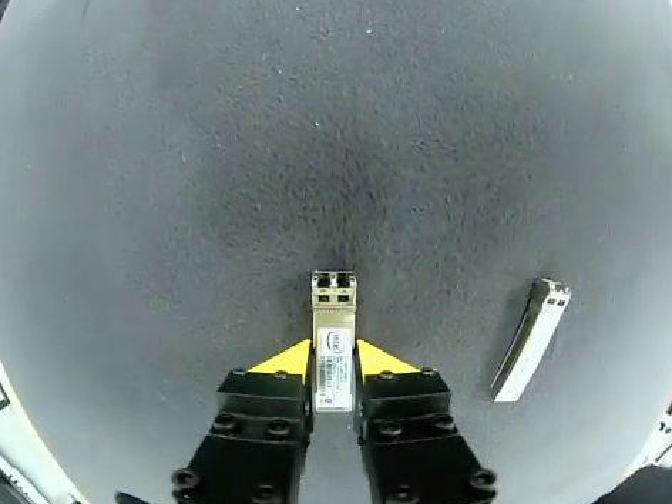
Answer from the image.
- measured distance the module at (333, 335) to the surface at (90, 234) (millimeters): 116
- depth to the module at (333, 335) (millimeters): 100
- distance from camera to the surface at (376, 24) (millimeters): 86
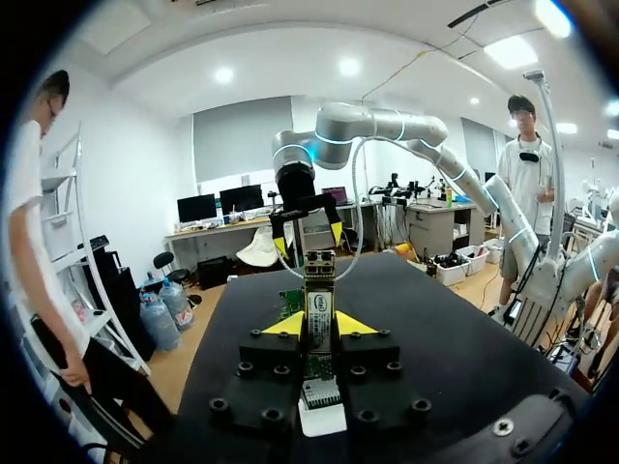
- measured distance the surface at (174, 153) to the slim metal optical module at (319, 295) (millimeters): 3607
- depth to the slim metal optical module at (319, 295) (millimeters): 98
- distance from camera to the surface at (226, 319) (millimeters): 485
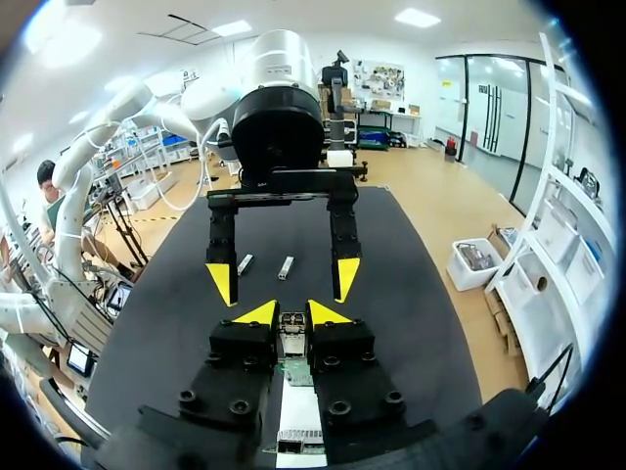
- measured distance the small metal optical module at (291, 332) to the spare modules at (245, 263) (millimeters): 320
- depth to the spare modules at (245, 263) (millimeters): 405
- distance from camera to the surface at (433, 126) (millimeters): 3155
